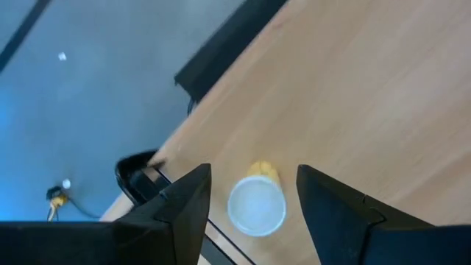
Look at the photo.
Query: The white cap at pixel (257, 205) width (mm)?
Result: 26 millimeters.
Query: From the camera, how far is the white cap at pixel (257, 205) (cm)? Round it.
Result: 11 centimeters.
